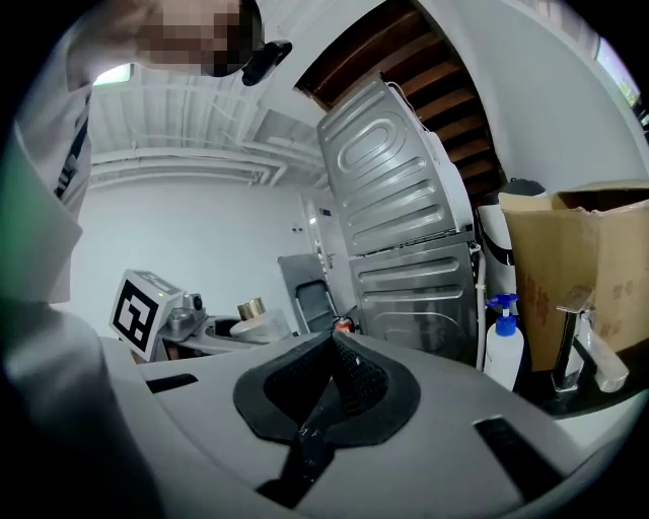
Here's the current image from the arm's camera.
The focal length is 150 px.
> Given the spot at (297, 135) and the bottle at (258, 322), return the one closer to the camera.
The bottle at (258, 322)
> Quick one: the spot at (439, 212) or the spot at (351, 300), which is farther out from the camera?
The spot at (351, 300)
> How far into the scene is the spot at (266, 247), counting from the camera?
Approx. 1.84 metres
> distance camera the spot at (306, 208)
Approx. 2.42 metres
> Of the spot at (375, 177) and the spot at (247, 168), which has the smaller depth?
The spot at (375, 177)
> Q: distance between the bottle at (258, 322) and the spot at (351, 300)?
Approx. 2.54 metres
